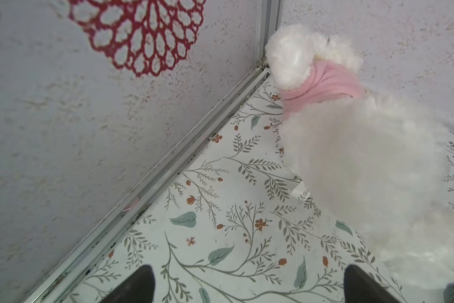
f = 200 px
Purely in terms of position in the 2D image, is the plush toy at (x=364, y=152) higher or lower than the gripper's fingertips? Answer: higher
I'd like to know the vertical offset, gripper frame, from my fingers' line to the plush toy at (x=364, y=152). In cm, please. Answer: 4.6 up
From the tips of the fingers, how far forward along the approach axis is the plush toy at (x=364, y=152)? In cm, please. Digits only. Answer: 3.1
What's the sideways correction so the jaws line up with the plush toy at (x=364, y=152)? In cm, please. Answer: 5.8 to the right
